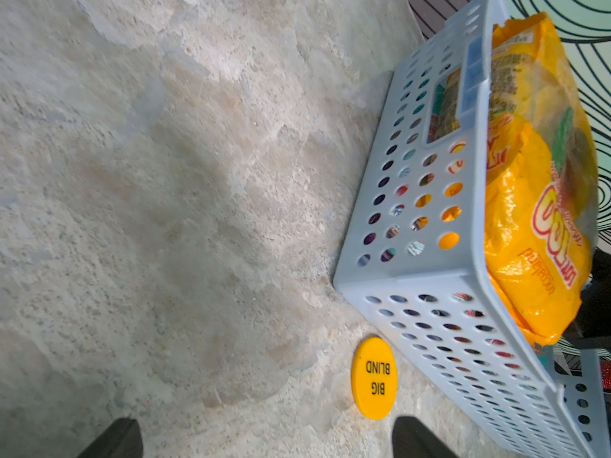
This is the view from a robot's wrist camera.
Up or down, in the image from the gripper's camera, to point the fingers at the basket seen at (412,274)? Reply in plain English. Per the wrist feed, pointing the jaws at the basket needs a move up.
gripper pushed 0.2 m where it points... still short of the yellow bag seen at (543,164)? Reply YES or NO. NO
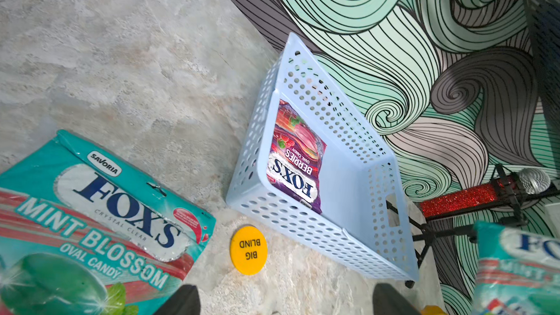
gripper pushed 0.14 m where it points... still short of the basket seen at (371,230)? Reply YES or NO. YES
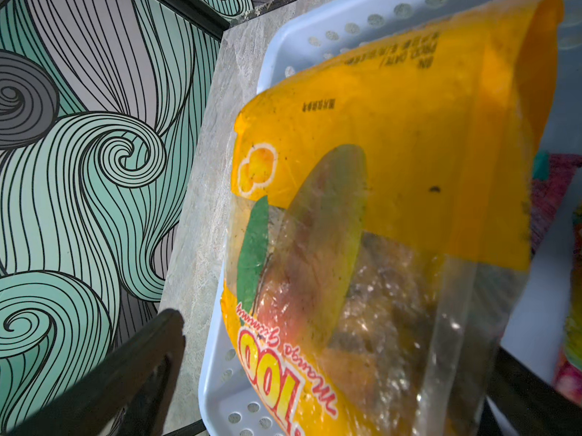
gripper pushed 0.036 m where it points... still short of the yellow bag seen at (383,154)? Reply YES or NO. NO
